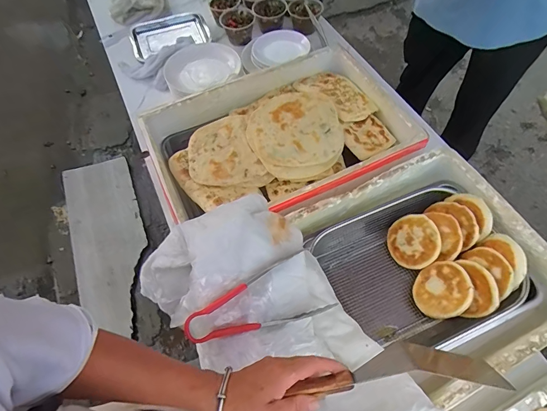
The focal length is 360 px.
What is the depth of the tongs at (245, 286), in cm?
55.7
